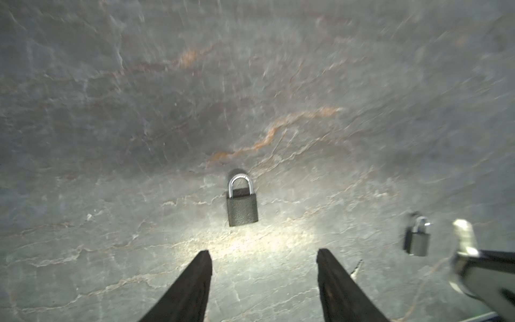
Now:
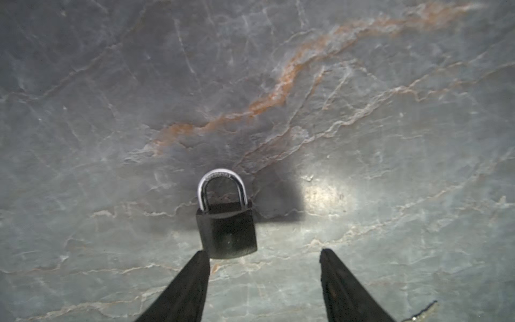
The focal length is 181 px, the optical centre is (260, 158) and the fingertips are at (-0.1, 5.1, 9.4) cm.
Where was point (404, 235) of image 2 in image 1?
[334, 213]
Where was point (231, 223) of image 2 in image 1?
[246, 205]
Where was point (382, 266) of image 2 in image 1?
[327, 235]
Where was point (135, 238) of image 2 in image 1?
[185, 220]
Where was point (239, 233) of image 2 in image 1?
[250, 211]
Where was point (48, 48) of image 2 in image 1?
[164, 117]
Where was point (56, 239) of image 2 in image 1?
[134, 222]
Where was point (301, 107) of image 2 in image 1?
[277, 146]
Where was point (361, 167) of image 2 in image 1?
[307, 175]
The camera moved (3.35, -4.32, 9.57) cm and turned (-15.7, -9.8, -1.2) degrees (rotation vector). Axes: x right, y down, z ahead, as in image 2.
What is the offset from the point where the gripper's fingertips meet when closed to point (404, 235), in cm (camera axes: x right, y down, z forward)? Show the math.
Match in image 1: (334, 213)
Lens distortion: small
Without the rotation = (334, 213) rotated by (15.7, 9.8, 1.2) degrees = (368, 166)
Disparity in y = 166 - 235 = -69 px
Pixels from centre = 166 - 158 = 8 px
Depth = (focal length * move down - pixels from centre * move ahead) / disparity = (181 * (-4.32) - 8 * 9.57) / (-69) = (-781.92 - 76.56) / (-69) = -858.48 / (-69) = 12.4 cm
Right of the camera: about 9.8 cm
Down from the camera: about 4.9 cm
Offset = (right, down, depth) - fingertips = (9.8, 4.9, 12.4) - (-0.1, 5.1, 9.4) = (9.9, -0.2, 3.0) cm
Between the fingers? no
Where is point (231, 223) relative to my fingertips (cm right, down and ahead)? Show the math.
Match in image 1: (246, 205)
Lens distortion: small
Without the rotation = (246, 205) rotated by (15.7, 9.8, 1.2) degrees = (277, 154)
Disparity in y = 154 - 223 = -69 px
Pixels from centre = 154 - 158 = -4 px
Depth = (focal length * move down - pixels from centre * move ahead) / disparity = (181 * (-4.32) - (-4) * 9.57) / (-69) = (-781.92 - (-38.28)) / (-69) = -743.64 / (-69) = 10.8 cm
Right of the camera: about -1.7 cm
Down from the camera: about 3.6 cm
Offset = (right, down, depth) - fingertips = (-1.7, 3.6, 10.8) - (-0.1, 5.1, 9.4) = (-1.6, -1.5, 1.4) cm
Between the fingers? no
